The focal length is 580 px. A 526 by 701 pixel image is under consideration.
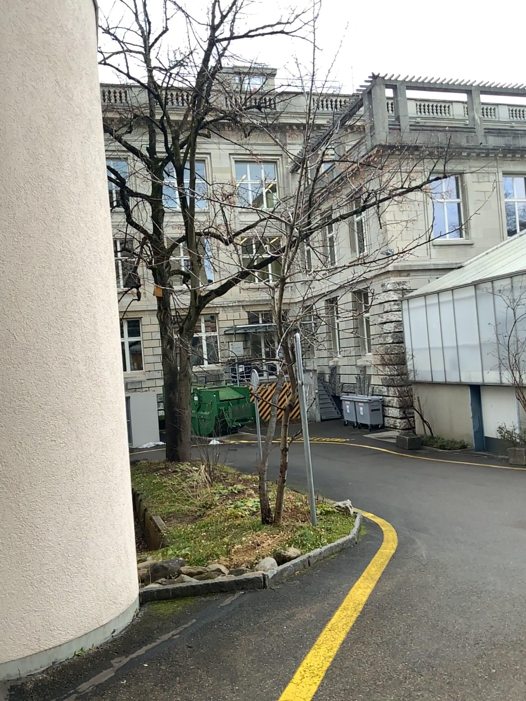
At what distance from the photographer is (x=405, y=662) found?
10.3 ft

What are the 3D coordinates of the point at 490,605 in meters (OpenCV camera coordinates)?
(1.51, 1.74, 3.86)

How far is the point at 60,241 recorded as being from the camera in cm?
356

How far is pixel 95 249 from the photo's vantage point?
3889mm

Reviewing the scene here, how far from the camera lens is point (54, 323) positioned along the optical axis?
3471mm

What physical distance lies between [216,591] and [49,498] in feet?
5.75

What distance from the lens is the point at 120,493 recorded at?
3.92m

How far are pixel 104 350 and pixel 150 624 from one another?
1.83 meters

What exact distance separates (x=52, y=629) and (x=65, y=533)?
1.71ft

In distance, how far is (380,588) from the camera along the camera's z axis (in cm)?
424

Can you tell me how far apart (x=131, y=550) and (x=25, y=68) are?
10.2 feet

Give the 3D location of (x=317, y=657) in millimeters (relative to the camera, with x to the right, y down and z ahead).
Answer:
(311, 1746, 3238)

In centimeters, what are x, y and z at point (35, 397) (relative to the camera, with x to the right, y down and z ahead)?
(-128, 31, 331)

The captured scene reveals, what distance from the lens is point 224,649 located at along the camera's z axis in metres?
3.42

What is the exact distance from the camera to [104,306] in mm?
4012

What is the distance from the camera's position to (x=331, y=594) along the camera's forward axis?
4.22 meters

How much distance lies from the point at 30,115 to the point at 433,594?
407 cm
